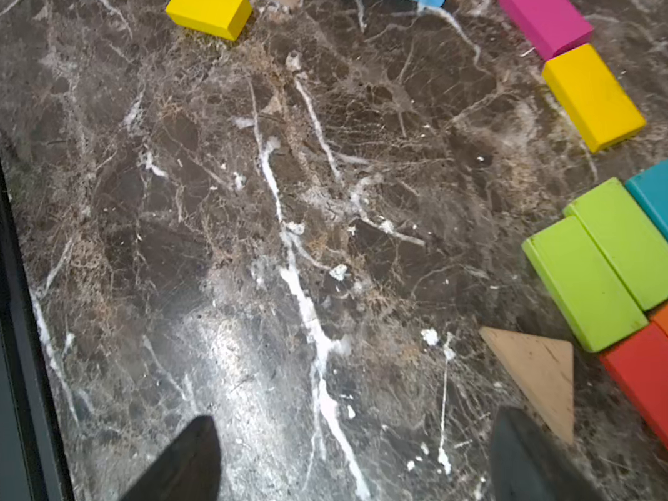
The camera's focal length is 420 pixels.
Moving straight along its axis, the tool tip reaches the level of the bare wood wedge after 7.7 cm.
To line the gripper up with the bare wood wedge, it needs to move 8.0 cm right.
